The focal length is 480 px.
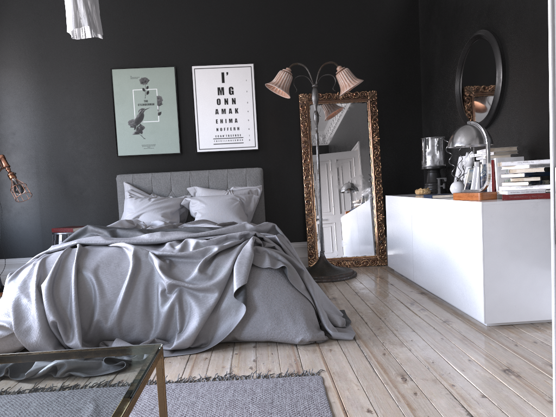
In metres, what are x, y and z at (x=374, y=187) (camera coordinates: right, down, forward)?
(1.21, -0.39, 6.02)

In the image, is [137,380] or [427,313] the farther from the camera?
[427,313]

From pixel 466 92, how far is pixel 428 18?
1.48 meters

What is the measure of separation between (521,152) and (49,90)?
5.28 metres

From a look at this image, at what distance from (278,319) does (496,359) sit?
134 centimetres

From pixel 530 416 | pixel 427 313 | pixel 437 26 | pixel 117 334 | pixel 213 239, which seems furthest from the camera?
pixel 437 26

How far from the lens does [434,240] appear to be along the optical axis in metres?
4.18

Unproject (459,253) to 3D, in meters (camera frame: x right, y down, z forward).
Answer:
(1.38, 0.27, 3.67)

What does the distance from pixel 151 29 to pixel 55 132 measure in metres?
1.74

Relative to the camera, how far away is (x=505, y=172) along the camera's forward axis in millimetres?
3641

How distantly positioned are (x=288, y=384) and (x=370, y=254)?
3653 mm

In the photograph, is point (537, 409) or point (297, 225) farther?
point (297, 225)

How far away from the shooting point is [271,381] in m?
2.61

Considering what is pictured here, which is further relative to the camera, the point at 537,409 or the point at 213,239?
the point at 213,239

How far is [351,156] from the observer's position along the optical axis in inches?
238

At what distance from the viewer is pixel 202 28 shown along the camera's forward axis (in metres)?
5.94

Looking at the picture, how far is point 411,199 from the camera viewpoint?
15.5 ft

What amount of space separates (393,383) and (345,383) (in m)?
0.25

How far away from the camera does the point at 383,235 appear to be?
6.04 meters

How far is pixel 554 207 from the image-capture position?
1.86m

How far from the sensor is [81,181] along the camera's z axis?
599cm

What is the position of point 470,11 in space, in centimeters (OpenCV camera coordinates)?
(187, -200, 467)

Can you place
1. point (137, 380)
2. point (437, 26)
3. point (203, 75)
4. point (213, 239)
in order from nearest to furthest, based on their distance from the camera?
point (137, 380) < point (213, 239) < point (437, 26) < point (203, 75)
